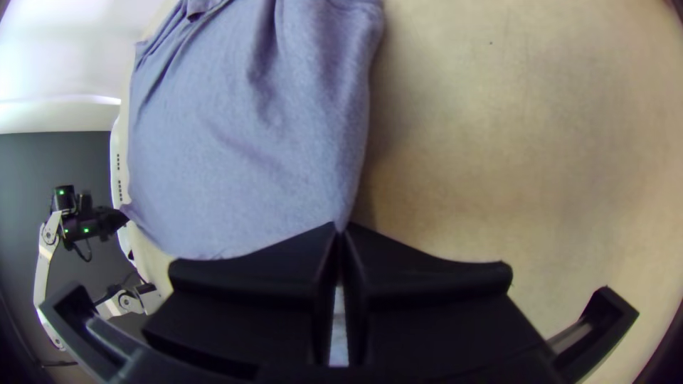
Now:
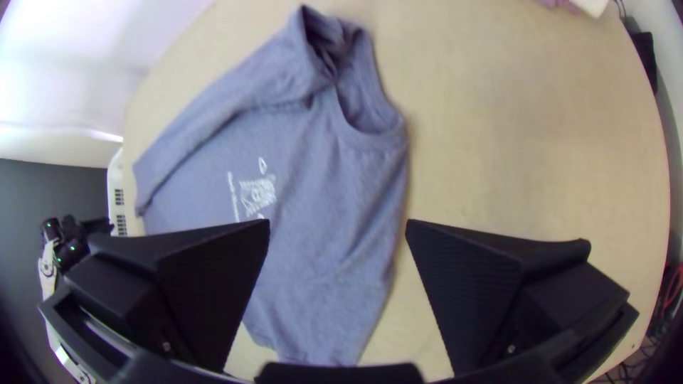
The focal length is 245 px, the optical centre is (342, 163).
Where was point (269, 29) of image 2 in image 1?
out of view
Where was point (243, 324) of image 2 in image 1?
hidden
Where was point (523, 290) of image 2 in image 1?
on the gripper
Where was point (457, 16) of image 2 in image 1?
out of view
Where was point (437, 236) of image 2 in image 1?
on the gripper
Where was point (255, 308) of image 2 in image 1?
hidden
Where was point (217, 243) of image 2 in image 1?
on the gripper
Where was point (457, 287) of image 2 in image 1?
on the gripper
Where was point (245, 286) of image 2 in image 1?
on the gripper
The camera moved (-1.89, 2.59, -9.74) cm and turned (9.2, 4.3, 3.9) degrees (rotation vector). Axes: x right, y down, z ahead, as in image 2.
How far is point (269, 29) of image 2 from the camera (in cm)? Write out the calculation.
In image 1: out of view, so can't triangulate
Depth by eye ≈ 29.1 cm
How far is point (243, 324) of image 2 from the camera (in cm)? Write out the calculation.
In image 1: hidden, so can't triangulate
Depth by eye ≈ 28.4 cm
